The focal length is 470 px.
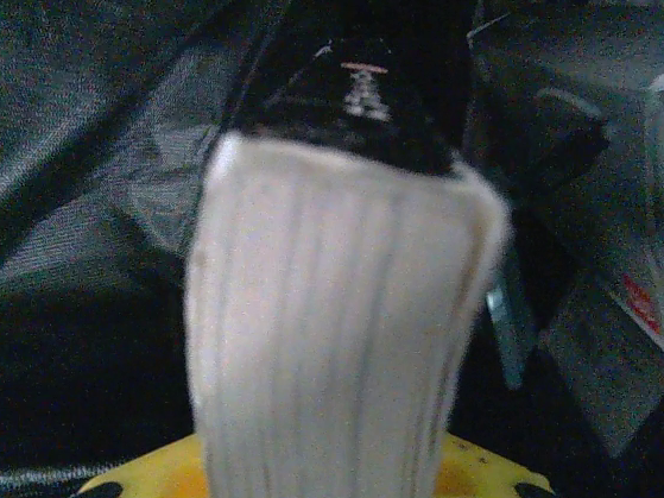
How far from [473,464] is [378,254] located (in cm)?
4.5

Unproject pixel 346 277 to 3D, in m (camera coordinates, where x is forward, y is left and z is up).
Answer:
(0.041, -0.001, -0.003)

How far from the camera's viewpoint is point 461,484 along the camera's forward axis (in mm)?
65

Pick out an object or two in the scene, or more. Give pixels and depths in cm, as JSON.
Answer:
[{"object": "held book", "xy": [341, 321], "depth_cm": 4.3}]

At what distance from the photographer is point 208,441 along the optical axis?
4.8cm

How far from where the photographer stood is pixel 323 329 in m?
0.043

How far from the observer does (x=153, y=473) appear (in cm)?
6.5

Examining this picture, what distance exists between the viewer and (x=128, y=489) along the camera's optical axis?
6.1 centimetres

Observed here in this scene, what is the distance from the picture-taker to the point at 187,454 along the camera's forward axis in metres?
0.071

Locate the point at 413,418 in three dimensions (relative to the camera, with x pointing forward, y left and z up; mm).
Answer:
(47, -8, -17)

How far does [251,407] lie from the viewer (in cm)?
4.6

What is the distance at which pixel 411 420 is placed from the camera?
0.047 metres

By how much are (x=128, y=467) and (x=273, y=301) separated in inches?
1.75
